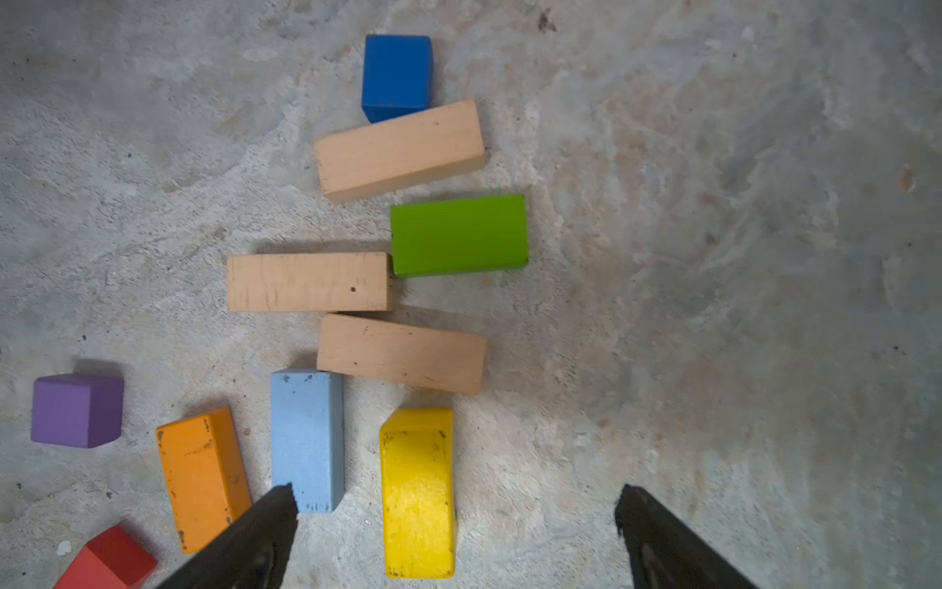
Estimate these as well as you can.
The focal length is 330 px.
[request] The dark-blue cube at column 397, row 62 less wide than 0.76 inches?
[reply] No.
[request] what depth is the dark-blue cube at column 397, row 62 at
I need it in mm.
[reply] It's about 149 millimetres away.
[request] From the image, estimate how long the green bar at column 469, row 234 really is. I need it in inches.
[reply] Roughly 2.4 inches at its longest.
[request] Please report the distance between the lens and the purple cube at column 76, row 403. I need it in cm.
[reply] About 16.0 centimetres from the camera.
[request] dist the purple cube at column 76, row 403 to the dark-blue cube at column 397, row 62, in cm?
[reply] The distance is about 21.5 centimetres.
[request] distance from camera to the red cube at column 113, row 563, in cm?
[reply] Estimated at 16.3 centimetres.
